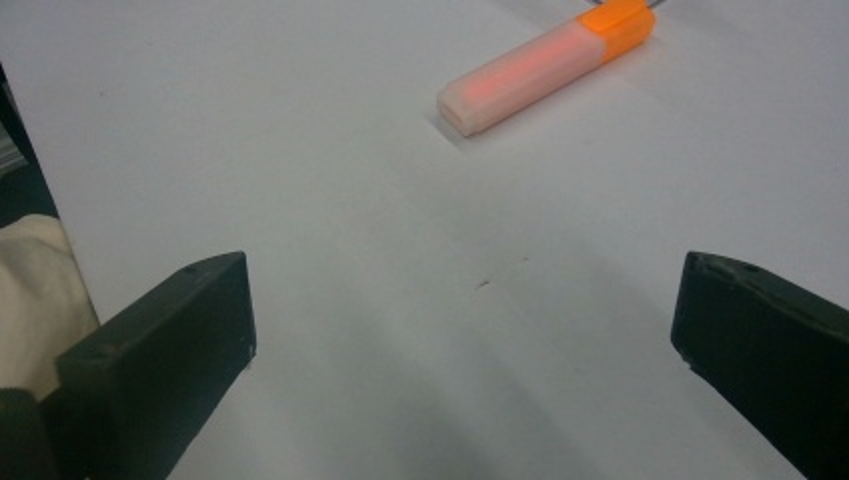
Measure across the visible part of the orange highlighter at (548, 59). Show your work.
Real size ≈ 2.6 cm
Opposite edges: (536, 37), (563, 86)
Apparent size = √((563 − 536)² + (86 − 37)²) = 56 px
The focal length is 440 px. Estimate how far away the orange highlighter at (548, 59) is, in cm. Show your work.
Distance from the camera = focal length × real size / apparent size = 440 × 2.6 / 56 = 20.4 cm
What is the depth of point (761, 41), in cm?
21.3
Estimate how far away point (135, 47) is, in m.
0.245
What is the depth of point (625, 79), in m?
0.206
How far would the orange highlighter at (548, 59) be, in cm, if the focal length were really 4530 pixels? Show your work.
Distance from the camera = focal length × real size / apparent size = 4530 × 2.6 / 56 = 210.3 cm
